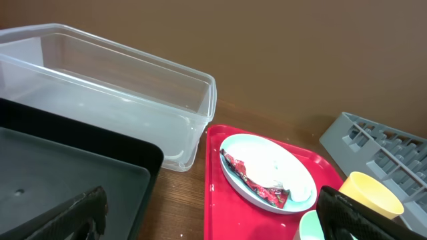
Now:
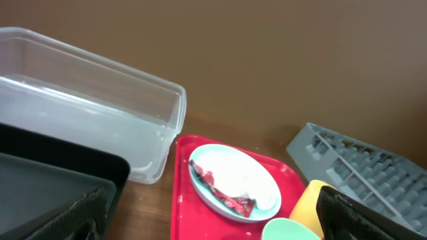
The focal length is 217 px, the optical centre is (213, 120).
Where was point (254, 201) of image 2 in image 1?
[288, 191]
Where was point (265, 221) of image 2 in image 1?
[301, 213]
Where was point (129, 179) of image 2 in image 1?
[163, 167]
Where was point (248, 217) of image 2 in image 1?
[282, 208]
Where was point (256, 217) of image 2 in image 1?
[291, 209]
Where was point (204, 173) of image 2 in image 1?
[235, 162]
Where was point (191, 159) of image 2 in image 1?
[221, 148]
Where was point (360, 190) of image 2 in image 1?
[407, 185]
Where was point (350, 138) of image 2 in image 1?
[393, 129]
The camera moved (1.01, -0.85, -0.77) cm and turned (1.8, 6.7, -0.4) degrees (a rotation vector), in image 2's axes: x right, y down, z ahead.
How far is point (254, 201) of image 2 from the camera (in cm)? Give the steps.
In image 1: (288, 191)
Lens distortion: small
Without the rotation = (288, 191) rotated by (-1.8, -6.7, 0.4) degrees = (261, 197)
Parallax in x = 261 − 254 = 7 px, too small to triangulate
Depth ≈ 36.4 cm
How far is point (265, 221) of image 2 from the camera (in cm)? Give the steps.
In image 1: (301, 213)
Lens distortion: small
Without the rotation = (301, 213) rotated by (-1.8, -6.7, 0.4) degrees = (273, 218)
Parallax in x = 273 − 265 = 8 px, too small to triangulate
Depth ≈ 35.9 cm
